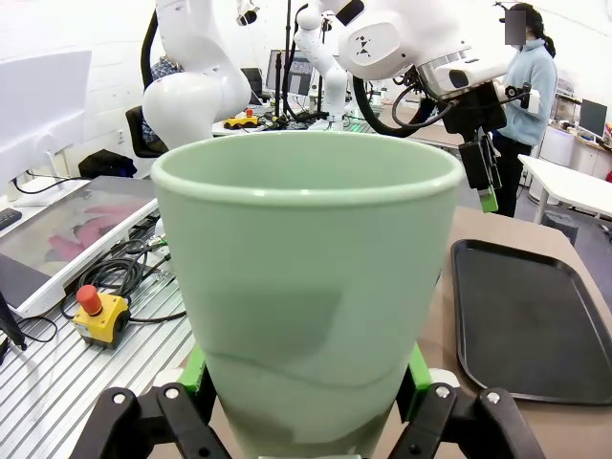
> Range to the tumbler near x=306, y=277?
about 0.061 m
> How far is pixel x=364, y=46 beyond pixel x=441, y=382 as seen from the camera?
about 0.303 m
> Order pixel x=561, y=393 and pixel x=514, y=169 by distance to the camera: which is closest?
pixel x=561, y=393
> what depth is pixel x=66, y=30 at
about 1.722 m
